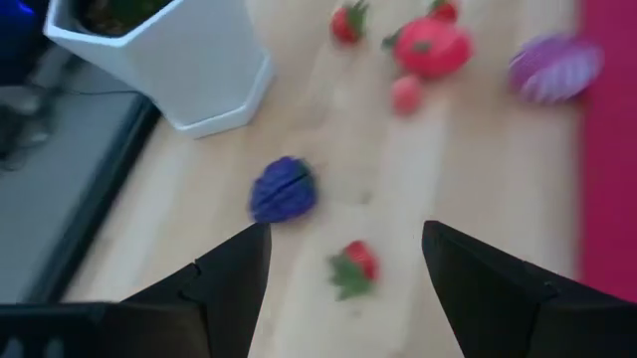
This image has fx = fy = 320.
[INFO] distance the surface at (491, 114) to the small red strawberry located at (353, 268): 17.5 centimetres.
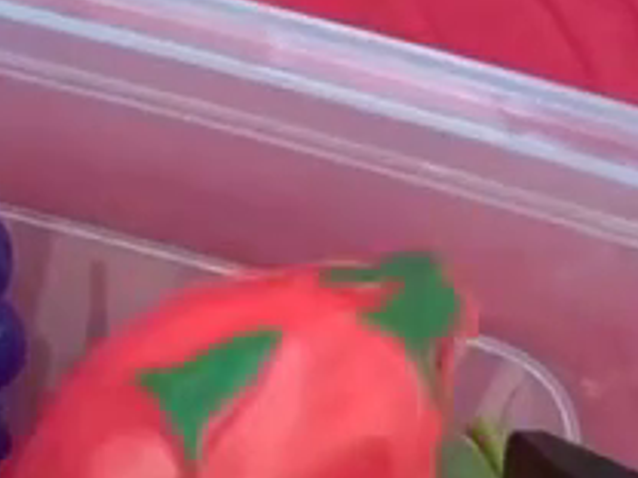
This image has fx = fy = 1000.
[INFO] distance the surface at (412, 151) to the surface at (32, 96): 4.8 centimetres.
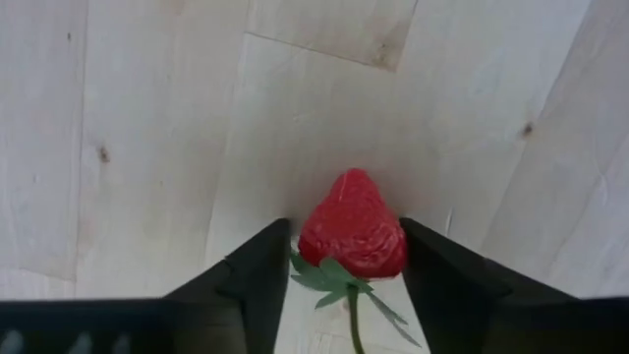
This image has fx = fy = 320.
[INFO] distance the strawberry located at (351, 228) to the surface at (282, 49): 5.6 centimetres.
